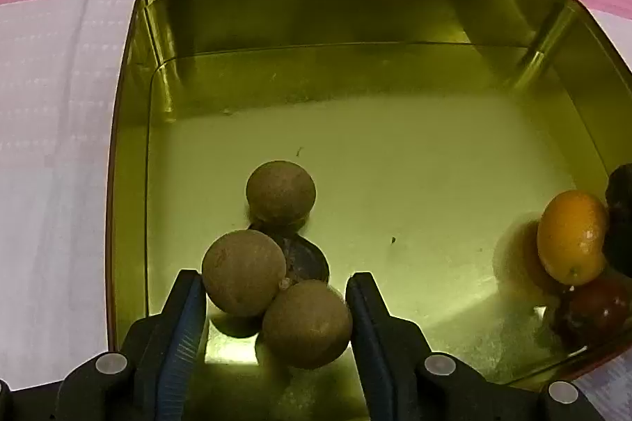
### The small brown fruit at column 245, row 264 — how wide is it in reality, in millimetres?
21 millimeters or so.

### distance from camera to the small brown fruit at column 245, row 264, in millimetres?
Somewhere near 109 millimeters.

